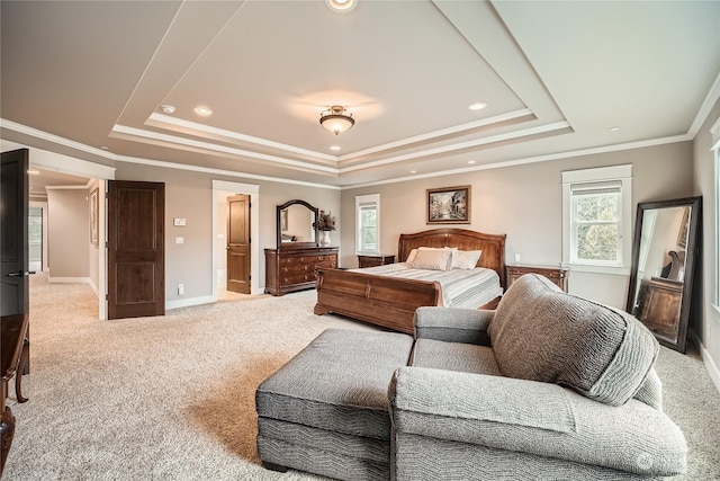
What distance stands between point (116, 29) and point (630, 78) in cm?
355

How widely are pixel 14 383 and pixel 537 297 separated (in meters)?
3.96

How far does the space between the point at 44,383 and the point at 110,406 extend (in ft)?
2.79

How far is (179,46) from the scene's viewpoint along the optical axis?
6.81ft

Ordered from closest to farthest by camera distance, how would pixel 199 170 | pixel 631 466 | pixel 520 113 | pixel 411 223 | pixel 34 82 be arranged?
pixel 631 466
pixel 34 82
pixel 520 113
pixel 199 170
pixel 411 223

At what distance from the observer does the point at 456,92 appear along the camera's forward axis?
3102mm

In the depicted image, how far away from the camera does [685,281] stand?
10.8 ft

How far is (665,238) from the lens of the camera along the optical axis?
12.0 feet

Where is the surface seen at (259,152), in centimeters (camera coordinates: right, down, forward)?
(-157, -137, 493)

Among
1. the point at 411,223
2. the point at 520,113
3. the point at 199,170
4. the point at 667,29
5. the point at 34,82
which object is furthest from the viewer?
the point at 411,223

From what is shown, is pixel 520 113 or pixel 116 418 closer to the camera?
pixel 116 418

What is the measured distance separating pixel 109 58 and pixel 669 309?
220 inches

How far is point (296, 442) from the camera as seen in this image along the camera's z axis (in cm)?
155

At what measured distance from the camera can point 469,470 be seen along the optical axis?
1.17 meters

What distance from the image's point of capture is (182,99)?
3.23m

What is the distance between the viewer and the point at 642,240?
12.9ft

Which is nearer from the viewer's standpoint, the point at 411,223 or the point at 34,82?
the point at 34,82

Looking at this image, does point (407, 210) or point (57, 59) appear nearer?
point (57, 59)

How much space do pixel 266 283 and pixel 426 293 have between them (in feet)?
12.8

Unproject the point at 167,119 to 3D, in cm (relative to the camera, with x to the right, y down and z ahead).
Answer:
(-231, -144, 378)

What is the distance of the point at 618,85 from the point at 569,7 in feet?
4.12

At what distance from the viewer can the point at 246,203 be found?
635 cm

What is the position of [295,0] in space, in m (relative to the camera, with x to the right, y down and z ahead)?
(-0.38, -1.42, 1.87)
